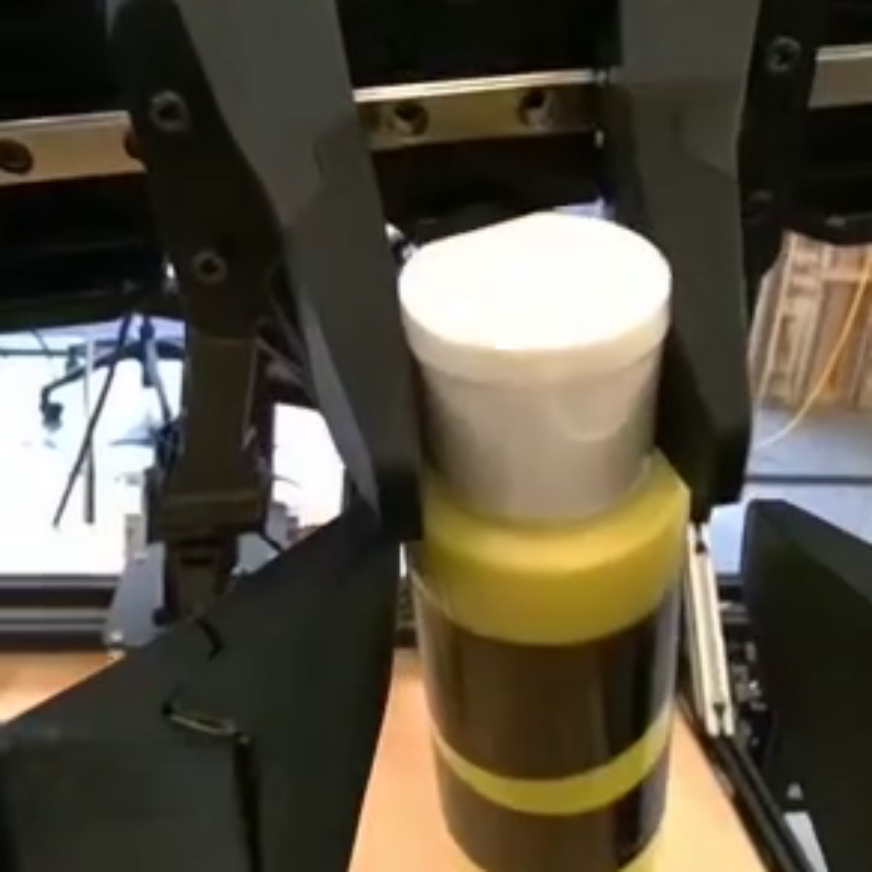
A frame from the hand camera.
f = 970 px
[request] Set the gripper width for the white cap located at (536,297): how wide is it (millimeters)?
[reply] 22 millimetres
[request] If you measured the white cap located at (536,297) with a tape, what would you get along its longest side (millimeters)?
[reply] 32 millimetres
